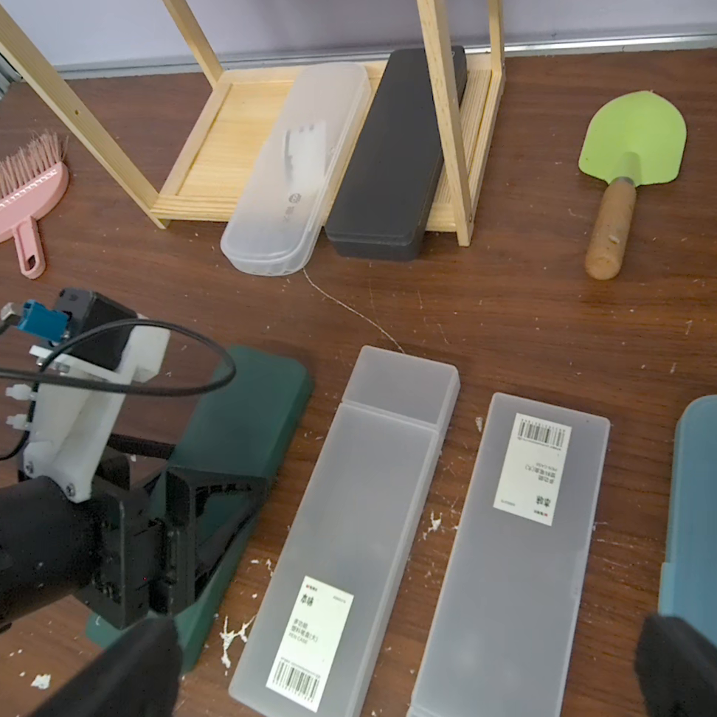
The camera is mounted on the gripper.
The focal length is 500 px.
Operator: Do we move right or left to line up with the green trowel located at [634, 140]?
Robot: Right
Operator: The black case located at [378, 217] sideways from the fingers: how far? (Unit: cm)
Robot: Left by 1.0 cm
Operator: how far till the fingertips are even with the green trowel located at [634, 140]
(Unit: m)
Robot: Approx. 0.368 m
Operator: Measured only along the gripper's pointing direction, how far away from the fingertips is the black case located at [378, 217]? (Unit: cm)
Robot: Approx. 32.0 cm
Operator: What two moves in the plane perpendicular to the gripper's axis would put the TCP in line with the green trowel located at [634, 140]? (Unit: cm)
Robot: Right by 19.2 cm, up by 6.1 cm
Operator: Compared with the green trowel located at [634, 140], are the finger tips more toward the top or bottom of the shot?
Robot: Bottom
